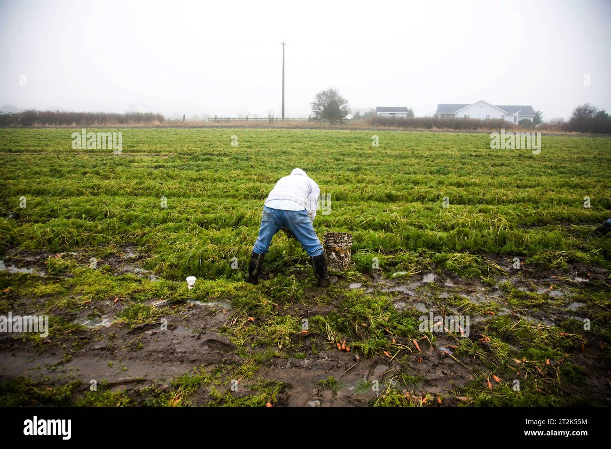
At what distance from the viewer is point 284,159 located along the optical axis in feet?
49.9

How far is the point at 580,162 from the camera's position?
16250mm

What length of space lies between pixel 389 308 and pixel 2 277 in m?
6.27

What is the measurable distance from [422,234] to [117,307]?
5.88m

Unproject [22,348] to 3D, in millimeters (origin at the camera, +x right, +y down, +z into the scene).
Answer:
(-3354, 1467, 3777)

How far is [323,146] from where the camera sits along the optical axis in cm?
1998

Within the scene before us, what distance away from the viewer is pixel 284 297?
4.98 meters

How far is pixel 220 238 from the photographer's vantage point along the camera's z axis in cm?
674

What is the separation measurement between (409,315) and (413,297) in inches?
22.7

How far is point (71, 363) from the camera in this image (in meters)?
3.55

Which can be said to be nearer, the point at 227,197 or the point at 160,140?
the point at 227,197

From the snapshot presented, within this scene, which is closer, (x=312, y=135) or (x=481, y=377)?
(x=481, y=377)

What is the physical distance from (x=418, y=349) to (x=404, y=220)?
13.6 ft

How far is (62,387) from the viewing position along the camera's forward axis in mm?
3135

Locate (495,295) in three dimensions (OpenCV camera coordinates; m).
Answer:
(3.03, 1.14, 5.10)

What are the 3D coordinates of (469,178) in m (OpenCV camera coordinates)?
(6.02, -1.68, 11.70)

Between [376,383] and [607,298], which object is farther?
[607,298]

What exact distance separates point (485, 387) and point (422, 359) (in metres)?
0.66

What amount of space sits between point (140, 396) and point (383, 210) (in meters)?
6.79

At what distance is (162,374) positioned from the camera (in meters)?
3.44

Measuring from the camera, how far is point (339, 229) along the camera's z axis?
7309 millimetres
